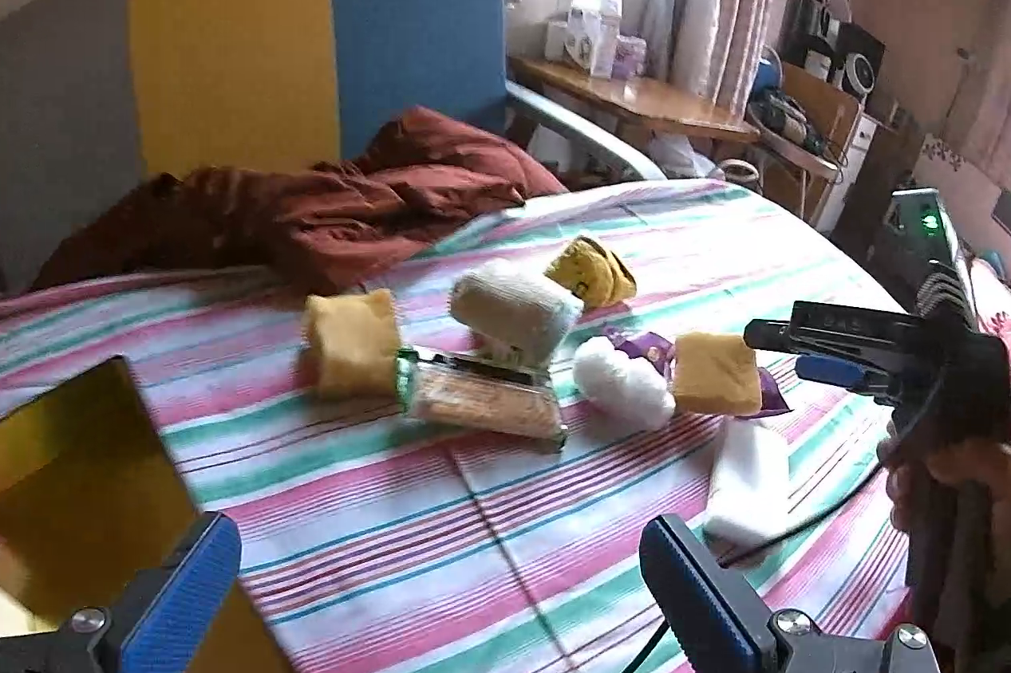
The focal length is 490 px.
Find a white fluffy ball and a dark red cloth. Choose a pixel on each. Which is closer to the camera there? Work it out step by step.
White fluffy ball: at (622, 378), depth ~ 30.2 cm
Dark red cloth: at (322, 206), depth ~ 37.9 cm
Compare the depths: 30.2 < 37.9
Answer: white fluffy ball
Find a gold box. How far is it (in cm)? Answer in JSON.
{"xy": [43, 478], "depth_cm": 24.2}
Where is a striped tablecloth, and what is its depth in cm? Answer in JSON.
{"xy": [442, 573], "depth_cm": 23.4}
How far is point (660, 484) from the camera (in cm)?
28.2
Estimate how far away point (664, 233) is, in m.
0.519
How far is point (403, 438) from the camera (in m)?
0.292
